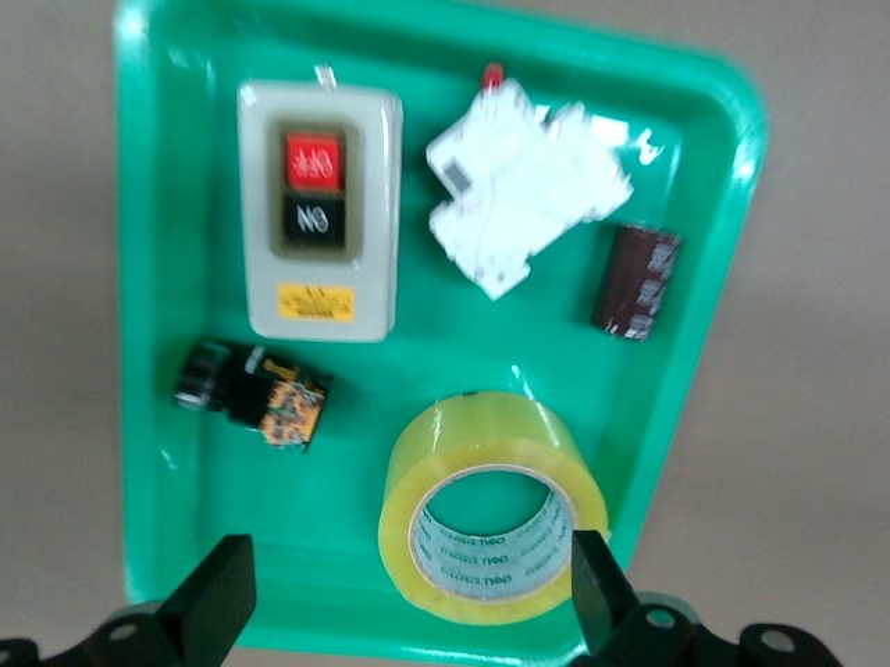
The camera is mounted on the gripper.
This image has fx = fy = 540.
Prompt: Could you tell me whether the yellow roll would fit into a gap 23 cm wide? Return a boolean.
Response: True

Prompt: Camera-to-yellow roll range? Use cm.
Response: 28.6

